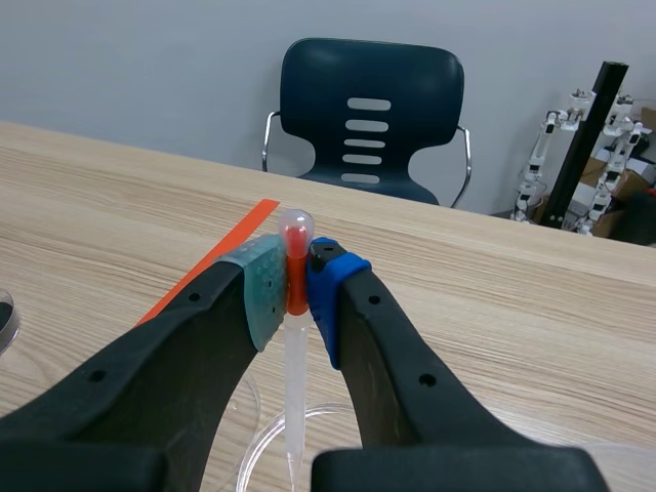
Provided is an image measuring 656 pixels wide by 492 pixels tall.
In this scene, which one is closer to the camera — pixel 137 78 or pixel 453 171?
pixel 137 78

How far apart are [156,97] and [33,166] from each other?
599mm

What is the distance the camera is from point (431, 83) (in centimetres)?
95.6

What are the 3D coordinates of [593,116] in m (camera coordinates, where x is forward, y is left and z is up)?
(1.387, -0.910, 0.446)

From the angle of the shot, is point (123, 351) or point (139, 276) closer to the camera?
point (123, 351)

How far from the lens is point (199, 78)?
0.99 meters

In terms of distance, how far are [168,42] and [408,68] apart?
1.860 ft

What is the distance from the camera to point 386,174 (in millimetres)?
1124

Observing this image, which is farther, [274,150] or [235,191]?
[274,150]

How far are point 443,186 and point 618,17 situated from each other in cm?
78.9

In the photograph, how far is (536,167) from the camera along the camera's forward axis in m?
1.51

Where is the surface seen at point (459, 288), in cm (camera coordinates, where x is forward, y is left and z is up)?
(33.6, -10.5, -3.8)

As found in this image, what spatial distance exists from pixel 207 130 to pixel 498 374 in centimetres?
100.7

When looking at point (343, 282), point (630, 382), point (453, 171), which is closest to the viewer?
point (343, 282)

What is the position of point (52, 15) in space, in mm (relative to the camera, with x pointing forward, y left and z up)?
(826, 588, 476)

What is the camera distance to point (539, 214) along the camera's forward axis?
1673 millimetres

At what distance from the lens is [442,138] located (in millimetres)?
1025

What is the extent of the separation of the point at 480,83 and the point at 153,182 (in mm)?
1168

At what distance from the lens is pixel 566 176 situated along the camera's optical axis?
1533mm

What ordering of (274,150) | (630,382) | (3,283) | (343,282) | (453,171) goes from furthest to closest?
(453,171) > (274,150) > (3,283) > (630,382) > (343,282)

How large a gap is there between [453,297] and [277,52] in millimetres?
911

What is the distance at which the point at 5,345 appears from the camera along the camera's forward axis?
0.825ft

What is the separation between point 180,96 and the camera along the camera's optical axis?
100.4cm
